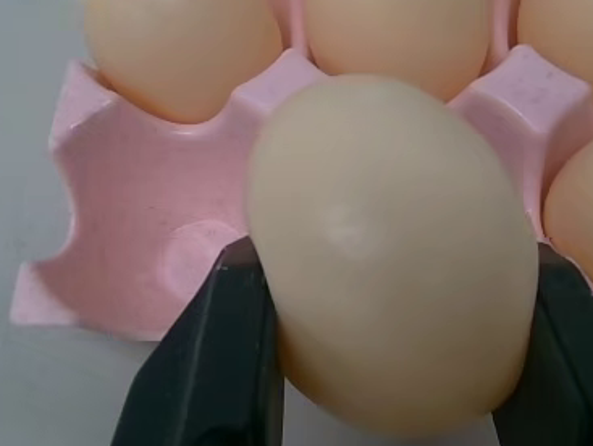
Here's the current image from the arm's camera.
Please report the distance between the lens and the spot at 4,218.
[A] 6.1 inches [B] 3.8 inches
[A] 6.1 inches
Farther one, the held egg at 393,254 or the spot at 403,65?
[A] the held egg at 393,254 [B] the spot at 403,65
[B] the spot at 403,65
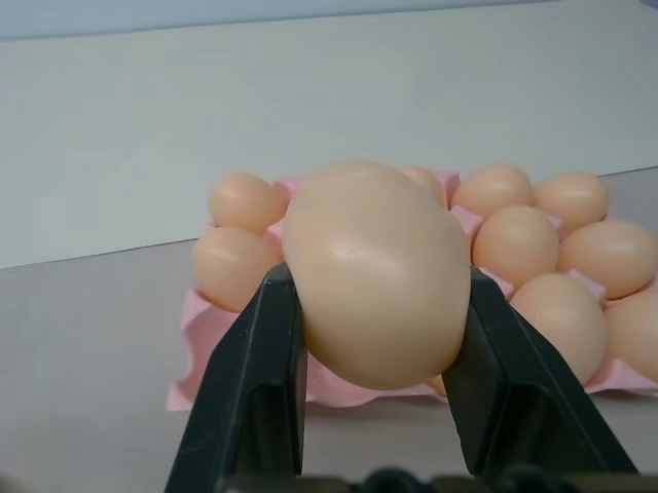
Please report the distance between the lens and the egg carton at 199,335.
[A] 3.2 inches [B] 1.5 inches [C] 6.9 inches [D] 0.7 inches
[C] 6.9 inches
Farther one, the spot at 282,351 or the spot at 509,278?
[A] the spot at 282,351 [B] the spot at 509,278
[B] the spot at 509,278
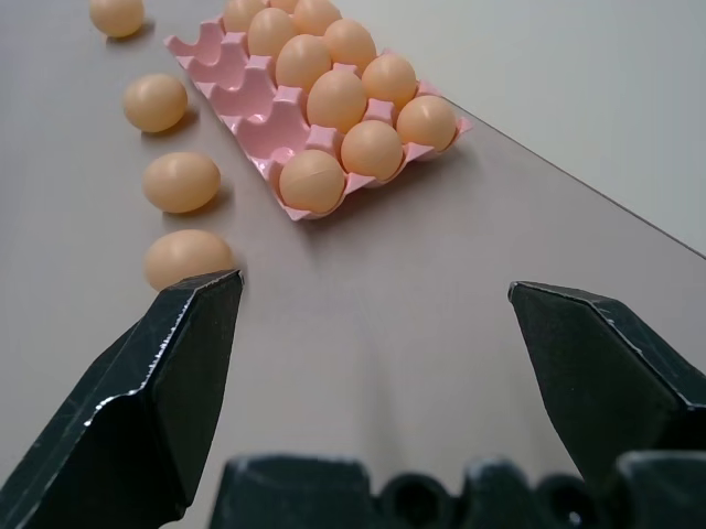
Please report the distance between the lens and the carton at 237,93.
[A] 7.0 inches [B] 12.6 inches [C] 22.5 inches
[B] 12.6 inches
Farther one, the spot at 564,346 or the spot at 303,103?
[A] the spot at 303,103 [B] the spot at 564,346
[A] the spot at 303,103
